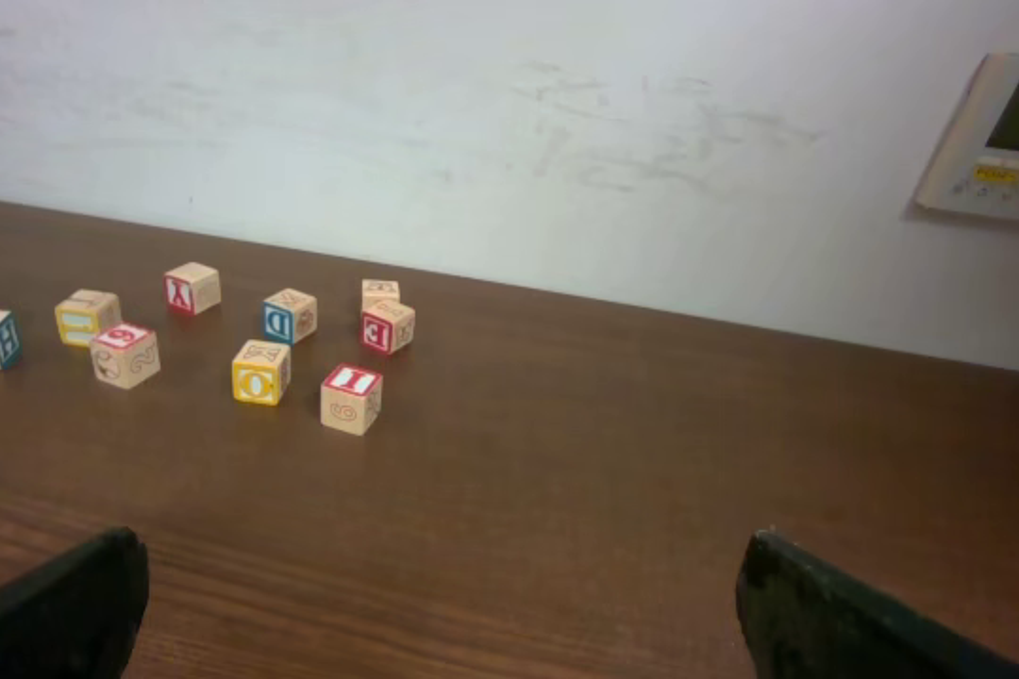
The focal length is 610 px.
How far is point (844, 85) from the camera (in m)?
0.50
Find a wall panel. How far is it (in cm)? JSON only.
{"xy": [995, 138], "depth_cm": 49.1}
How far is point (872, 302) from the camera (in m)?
0.58
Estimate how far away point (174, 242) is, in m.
0.63
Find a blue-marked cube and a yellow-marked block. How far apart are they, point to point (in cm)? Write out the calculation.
Blue-marked cube: pixel (289, 314), depth: about 46.4 cm
Yellow-marked block: pixel (261, 370), depth: about 39.5 cm
Gap in the image plane: about 3.9 cm
Depth gap = 46.4 - 39.5 = 6.9 cm
Distance = sqrt(gap in the image plane^2 + depth gap^2) = sqrt(3.9^2 + 6.9^2) = 7.9 cm
